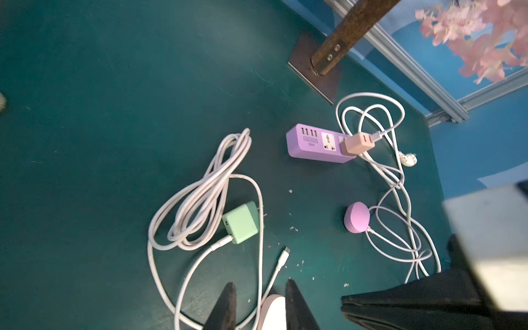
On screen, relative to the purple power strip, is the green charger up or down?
down

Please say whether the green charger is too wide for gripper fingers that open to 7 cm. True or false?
false

